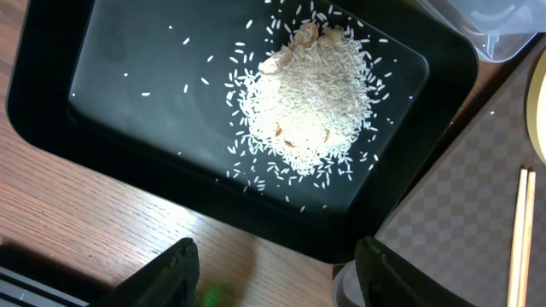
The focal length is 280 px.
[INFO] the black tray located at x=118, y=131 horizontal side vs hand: left
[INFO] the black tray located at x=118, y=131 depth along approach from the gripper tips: 5.4 in
